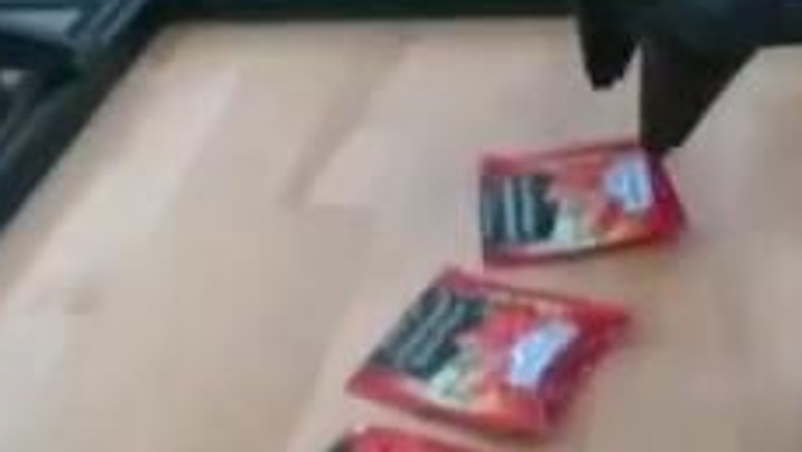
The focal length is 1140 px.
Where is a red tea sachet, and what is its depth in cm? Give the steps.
Pixel: (576, 201)
Opposite edges: (481, 212), (672, 188)
Apparent size = √((672 - 481)² + (212 - 188)²) = 193 px
True size ≈ 7.3 cm
Distance = focal length · true size / apparent size = 1140 · 7.3 / 193 = 43.1 cm
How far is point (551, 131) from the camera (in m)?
0.48
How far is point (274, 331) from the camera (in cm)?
40.1
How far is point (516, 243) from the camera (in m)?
0.42
